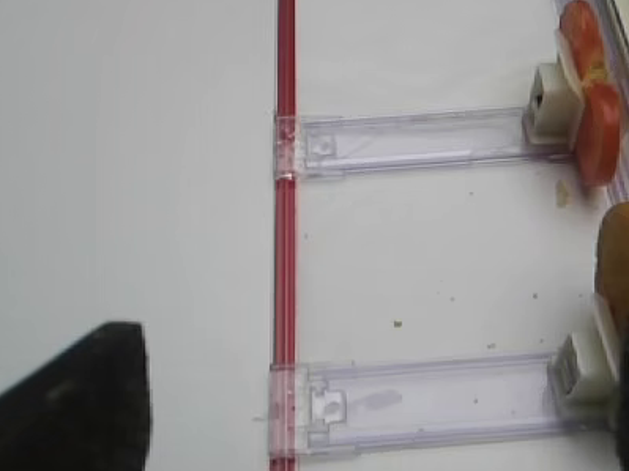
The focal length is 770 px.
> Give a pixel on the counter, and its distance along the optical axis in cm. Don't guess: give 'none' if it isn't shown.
(x=79, y=89), 40.6 centimetres
